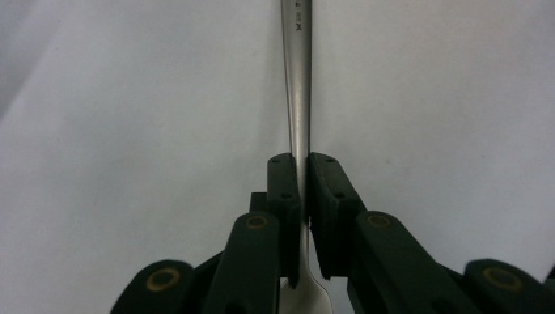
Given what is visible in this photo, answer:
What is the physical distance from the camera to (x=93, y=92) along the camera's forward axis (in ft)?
0.397

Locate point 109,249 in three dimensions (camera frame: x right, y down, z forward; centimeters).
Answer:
(-7.2, 4.0, 12.2)

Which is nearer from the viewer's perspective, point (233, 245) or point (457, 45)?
point (233, 245)

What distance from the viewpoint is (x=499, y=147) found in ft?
0.410

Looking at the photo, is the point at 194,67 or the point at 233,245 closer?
the point at 233,245

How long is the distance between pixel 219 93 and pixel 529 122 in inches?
5.41

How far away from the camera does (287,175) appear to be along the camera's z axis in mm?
84

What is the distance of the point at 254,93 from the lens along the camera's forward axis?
12.2 centimetres

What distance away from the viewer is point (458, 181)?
12.5cm

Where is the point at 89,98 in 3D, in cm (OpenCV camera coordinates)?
(-8.1, -2.5, 12.1)

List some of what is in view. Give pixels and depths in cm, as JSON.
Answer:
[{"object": "handle", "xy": [297, 84], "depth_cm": 10.0}]

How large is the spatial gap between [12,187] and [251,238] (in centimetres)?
12.3

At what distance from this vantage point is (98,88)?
12.1 cm

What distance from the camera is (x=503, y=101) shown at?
0.125m

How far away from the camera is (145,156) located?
12.2 centimetres

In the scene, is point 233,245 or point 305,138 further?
point 305,138

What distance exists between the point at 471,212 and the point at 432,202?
0.018 m

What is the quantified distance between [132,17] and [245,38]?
0.049 m
